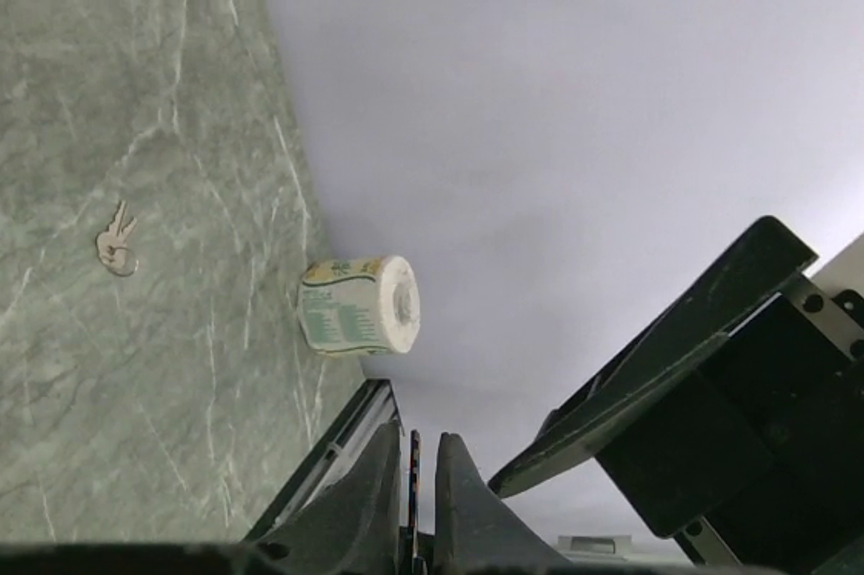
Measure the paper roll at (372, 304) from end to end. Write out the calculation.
True size ≈ 12.4 cm
Endpoints: (298, 308), (418, 303)
Size in the image = √((418 - 298)² + (308 - 303)²) = 120 px
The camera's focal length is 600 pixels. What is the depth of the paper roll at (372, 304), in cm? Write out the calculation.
Distance = focal length · true size / size in the image = 600 · 12.4 / 120 = 62.0 cm
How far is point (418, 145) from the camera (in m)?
0.634
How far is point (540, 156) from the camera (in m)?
0.612
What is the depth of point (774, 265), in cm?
17.9
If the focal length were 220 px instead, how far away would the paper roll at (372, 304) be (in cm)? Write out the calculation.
Distance = focal length · true size / size in the image = 220 · 12.4 / 120 = 22.7 cm
